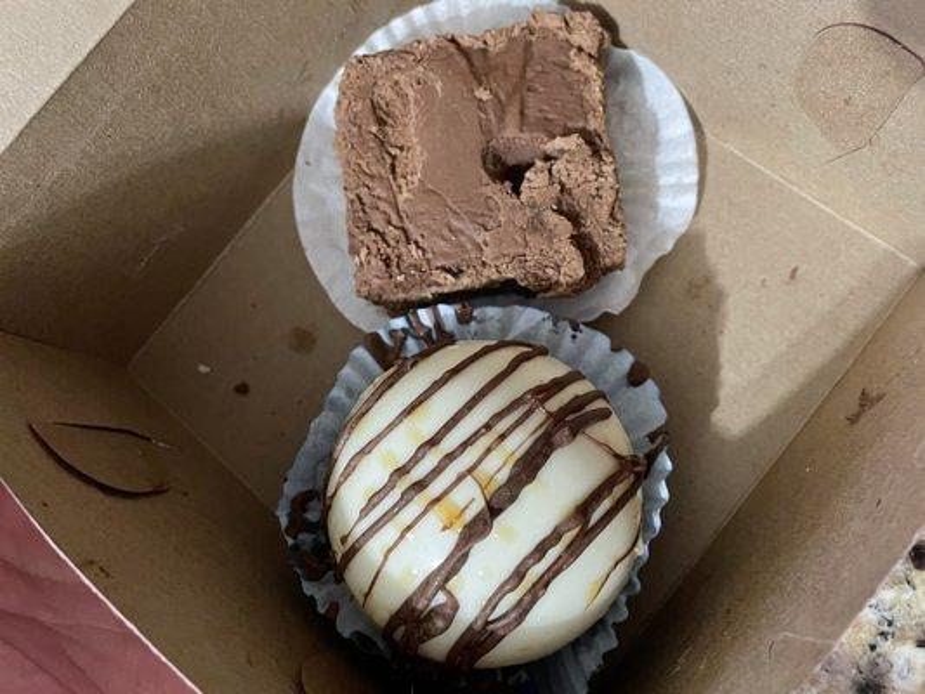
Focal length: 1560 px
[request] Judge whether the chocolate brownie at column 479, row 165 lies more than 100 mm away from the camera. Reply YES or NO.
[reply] YES.
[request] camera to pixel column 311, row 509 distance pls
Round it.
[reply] Approx. 29 cm.
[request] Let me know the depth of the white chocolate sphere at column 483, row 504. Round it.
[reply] Approx. 25 cm.
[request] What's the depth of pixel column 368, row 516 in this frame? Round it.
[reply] Approx. 26 cm.
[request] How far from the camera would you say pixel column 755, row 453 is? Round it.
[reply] Approx. 30 cm.
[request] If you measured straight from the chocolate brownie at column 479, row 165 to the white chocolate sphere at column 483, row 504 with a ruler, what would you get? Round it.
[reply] Approx. 6 cm.
